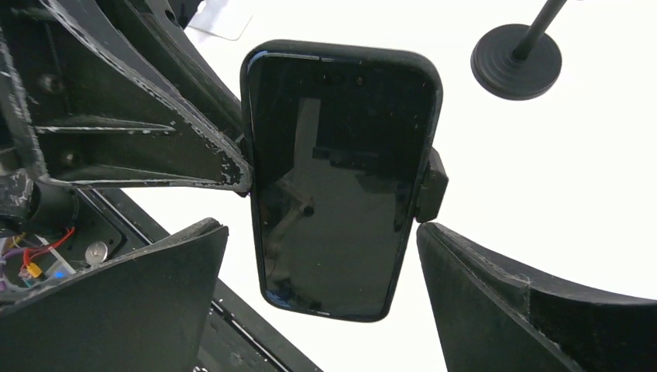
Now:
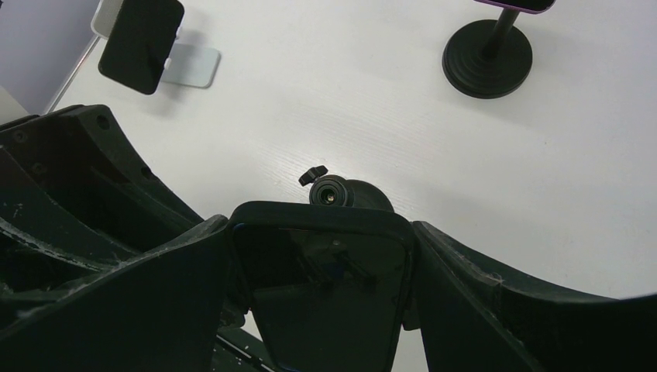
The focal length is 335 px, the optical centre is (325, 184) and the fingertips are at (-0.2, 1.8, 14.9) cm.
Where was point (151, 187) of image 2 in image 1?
[171, 29]
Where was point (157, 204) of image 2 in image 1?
[176, 48]
